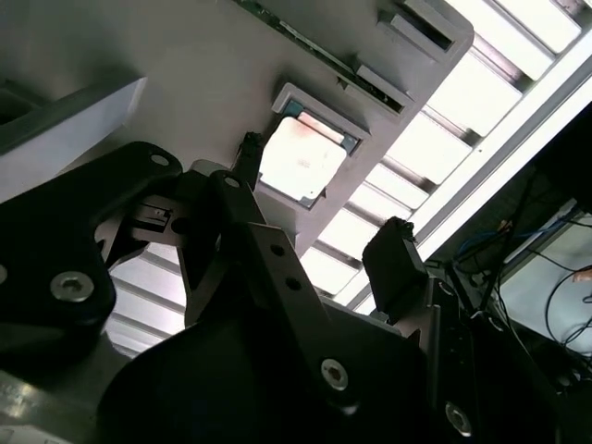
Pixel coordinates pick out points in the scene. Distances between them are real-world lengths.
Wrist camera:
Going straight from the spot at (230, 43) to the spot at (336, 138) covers 7.6cm.
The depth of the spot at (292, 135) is 20.5cm.
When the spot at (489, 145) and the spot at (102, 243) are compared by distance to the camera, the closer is the spot at (102, 243).
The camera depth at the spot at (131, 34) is 19.2cm.
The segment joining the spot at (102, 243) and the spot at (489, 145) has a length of 22.8cm.
